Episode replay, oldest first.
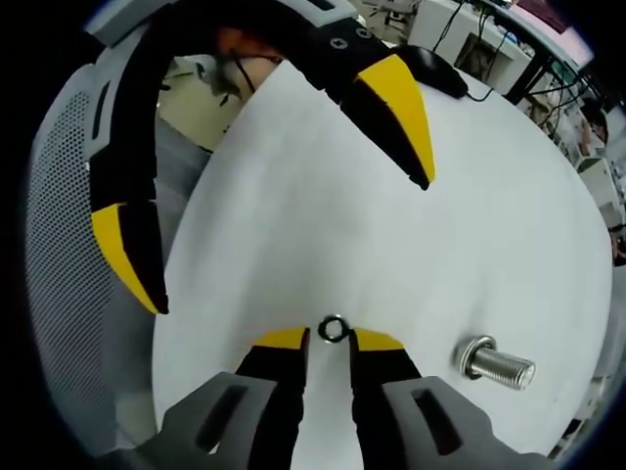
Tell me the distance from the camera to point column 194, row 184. Approx. 149 millimetres
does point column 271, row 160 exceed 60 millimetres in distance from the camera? Yes
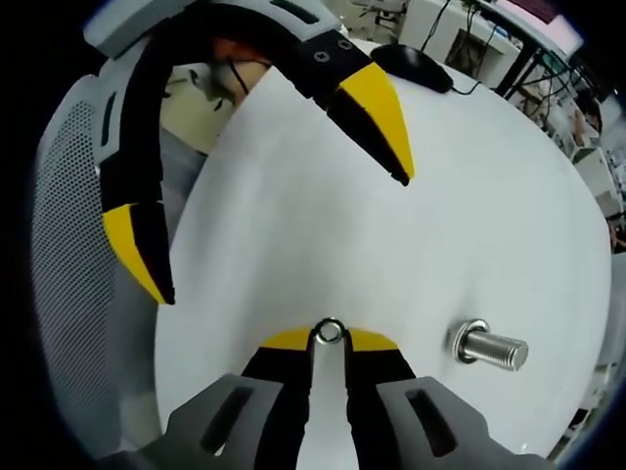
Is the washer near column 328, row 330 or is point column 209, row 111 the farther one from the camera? Point column 209, row 111
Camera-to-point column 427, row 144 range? Approx. 159 millimetres
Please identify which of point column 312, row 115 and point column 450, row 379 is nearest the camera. Point column 450, row 379
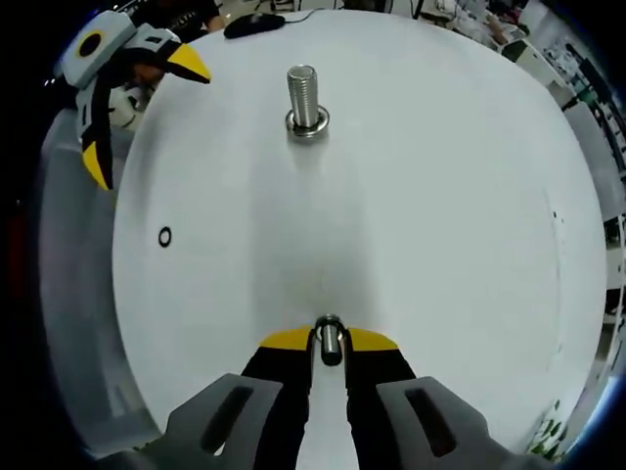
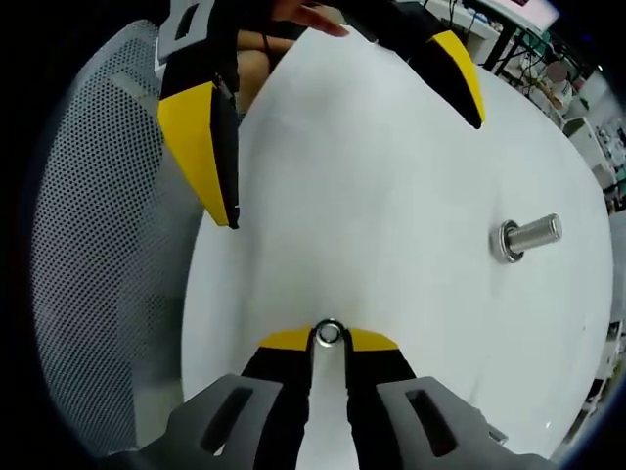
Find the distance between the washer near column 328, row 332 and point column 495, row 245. Approx. 149 millimetres
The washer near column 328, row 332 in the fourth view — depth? Approx. 121 millimetres
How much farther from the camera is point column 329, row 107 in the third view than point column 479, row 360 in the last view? 57 millimetres
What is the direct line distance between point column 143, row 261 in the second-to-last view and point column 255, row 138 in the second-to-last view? Approx. 160 millimetres
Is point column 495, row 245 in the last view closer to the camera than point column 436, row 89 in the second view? Yes
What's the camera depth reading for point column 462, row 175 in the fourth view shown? Approx. 145 millimetres
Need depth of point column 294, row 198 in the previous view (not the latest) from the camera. Approx. 154 millimetres
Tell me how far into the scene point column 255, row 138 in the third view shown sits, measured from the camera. Approx. 164 millimetres
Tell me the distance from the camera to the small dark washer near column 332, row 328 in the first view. Approx. 122 millimetres
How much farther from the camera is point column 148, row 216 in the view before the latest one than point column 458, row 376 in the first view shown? 45 millimetres
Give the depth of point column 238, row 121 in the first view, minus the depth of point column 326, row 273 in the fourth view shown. 28 millimetres
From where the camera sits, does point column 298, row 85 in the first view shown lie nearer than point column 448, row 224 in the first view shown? No
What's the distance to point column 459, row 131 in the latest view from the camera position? Approx. 156 millimetres
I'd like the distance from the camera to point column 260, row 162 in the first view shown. Approx. 147 millimetres
